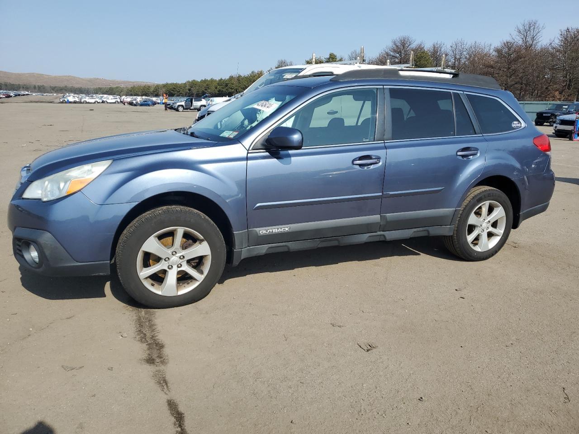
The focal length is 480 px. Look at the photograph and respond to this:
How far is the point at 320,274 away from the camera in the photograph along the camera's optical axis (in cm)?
455

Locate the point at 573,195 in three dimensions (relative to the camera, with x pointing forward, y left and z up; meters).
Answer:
(8.48, -4.98, 0.37)

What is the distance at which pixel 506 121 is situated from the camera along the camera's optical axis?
16.3ft

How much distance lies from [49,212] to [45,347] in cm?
93

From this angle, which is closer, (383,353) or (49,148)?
(383,353)

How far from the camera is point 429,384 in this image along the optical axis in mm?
2865

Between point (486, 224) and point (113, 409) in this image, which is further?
point (486, 224)

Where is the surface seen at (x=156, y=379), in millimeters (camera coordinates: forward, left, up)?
(2855, 786, -960)

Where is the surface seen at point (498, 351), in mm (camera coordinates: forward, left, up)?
(3271, -1412, -907)

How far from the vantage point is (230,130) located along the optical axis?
13.9ft

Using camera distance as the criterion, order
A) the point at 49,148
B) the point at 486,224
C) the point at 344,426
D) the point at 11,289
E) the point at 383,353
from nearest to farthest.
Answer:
the point at 344,426, the point at 383,353, the point at 11,289, the point at 486,224, the point at 49,148

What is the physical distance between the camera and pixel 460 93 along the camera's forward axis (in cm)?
478

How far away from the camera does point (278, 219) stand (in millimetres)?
3998

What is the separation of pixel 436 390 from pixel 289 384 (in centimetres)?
86

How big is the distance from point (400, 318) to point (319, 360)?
90 centimetres

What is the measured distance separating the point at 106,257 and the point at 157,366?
0.99m

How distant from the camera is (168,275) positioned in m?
3.69

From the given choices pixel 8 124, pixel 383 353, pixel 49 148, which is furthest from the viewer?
pixel 8 124

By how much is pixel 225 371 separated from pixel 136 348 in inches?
25.9

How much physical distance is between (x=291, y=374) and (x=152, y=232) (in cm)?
146

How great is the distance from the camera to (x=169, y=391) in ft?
9.02

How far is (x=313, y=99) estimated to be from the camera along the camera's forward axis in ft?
13.7
